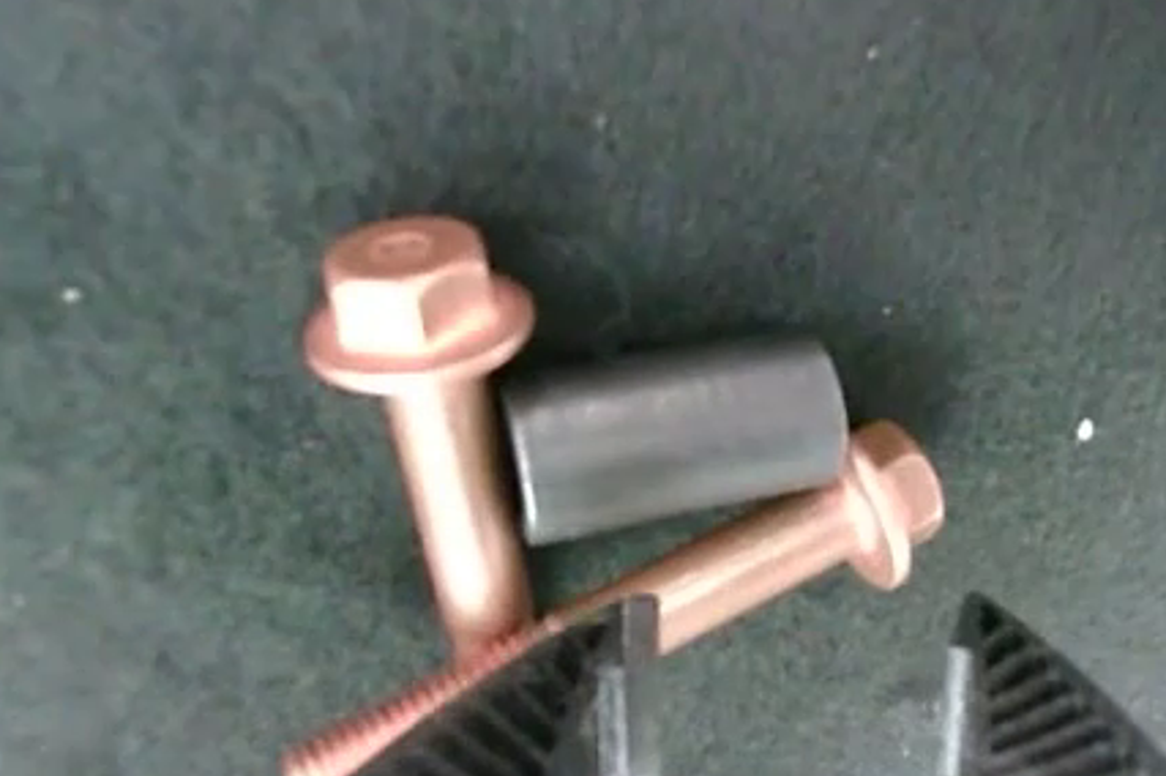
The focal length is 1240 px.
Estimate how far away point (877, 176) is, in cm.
14.6
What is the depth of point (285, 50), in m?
0.122
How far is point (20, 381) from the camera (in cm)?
12.9
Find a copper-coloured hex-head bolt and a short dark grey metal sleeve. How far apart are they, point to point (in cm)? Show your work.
Copper-coloured hex-head bolt: pixel (451, 479), depth ≈ 13.3 cm
Short dark grey metal sleeve: pixel (670, 433), depth ≈ 13.7 cm
Difference across the image ≈ 2.4 cm
Depth difference = 13.7 − 13.3 = 0.4 cm
Straight-line distance = √(difference across the image² + depth difference²) = √(2.4² + 0.4²) = 2.4 cm
